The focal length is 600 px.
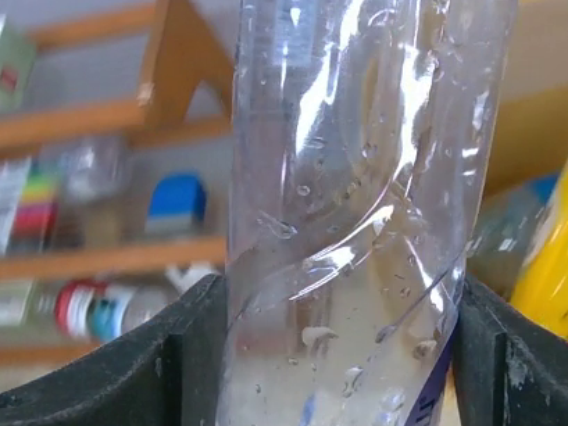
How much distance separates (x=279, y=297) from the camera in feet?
0.407

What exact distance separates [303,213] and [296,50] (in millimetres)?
32

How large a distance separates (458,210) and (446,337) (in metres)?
0.027

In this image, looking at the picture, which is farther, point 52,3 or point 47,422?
point 52,3

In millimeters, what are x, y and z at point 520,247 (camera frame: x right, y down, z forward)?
(147, 22, 360)

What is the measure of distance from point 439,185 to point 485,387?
40 mm

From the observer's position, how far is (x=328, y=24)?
117mm

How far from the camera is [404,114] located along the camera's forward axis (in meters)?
0.116

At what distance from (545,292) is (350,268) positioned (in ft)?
0.753

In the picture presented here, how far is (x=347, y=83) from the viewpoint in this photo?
11.7 centimetres

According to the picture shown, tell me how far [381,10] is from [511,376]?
0.232 feet

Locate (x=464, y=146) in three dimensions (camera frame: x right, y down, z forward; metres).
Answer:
(0.036, -0.013, 0.118)

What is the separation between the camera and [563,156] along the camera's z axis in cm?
42.4

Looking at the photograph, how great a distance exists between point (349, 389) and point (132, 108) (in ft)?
0.980

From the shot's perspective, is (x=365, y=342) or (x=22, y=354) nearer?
(x=365, y=342)

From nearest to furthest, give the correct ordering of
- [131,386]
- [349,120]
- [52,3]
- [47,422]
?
1. [47,422]
2. [131,386]
3. [349,120]
4. [52,3]

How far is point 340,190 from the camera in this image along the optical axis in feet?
0.393

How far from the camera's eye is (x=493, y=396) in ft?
0.324

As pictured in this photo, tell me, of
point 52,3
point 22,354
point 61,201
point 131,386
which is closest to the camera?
point 131,386

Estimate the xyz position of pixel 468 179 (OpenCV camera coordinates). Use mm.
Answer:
(38, -7, 120)

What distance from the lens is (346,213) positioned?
12.0 centimetres

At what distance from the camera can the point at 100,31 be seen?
44.2 cm
